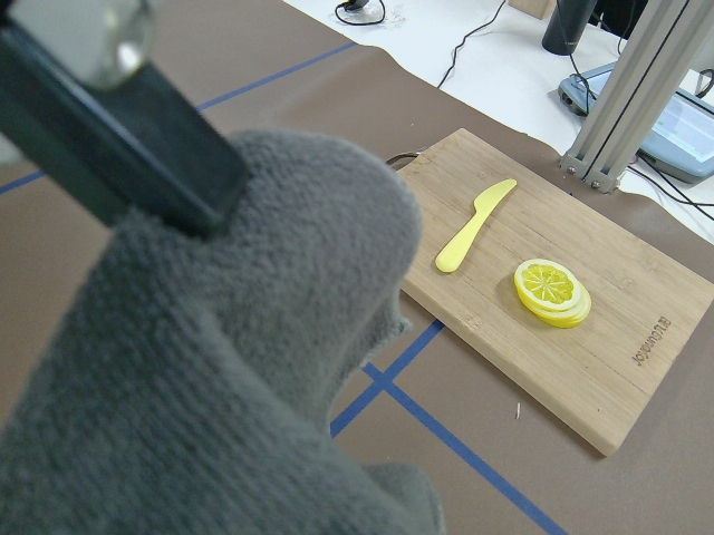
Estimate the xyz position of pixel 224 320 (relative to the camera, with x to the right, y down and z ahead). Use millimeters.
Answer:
(-22, 9, 86)

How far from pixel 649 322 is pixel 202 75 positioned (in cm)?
59.5

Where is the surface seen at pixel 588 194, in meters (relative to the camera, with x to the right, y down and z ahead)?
(0.267, -0.083, 0.600)

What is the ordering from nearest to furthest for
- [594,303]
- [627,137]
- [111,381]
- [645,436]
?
[111,381], [645,436], [594,303], [627,137]

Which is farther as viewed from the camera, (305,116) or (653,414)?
(305,116)

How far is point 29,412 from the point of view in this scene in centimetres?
8.1

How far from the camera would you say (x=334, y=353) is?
10.5 cm

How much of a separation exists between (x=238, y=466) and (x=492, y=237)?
0.470 meters

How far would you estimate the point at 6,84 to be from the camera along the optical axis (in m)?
0.074

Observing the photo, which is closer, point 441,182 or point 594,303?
point 594,303

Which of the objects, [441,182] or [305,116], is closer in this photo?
[441,182]

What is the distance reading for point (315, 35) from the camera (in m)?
0.778

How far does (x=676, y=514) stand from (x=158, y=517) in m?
0.425

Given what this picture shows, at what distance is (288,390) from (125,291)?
0.036m

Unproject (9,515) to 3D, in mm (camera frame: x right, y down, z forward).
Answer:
(-53, 38, 78)

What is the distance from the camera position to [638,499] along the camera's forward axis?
38.1cm

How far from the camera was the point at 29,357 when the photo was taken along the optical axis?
0.398 meters

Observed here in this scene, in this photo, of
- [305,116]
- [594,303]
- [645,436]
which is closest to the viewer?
[645,436]

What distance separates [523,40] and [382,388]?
94.9cm

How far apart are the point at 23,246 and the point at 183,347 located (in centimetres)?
47.4

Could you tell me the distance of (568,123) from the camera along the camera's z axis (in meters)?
0.903

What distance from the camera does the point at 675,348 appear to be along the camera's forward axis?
0.457 meters

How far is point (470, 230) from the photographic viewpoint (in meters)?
0.515
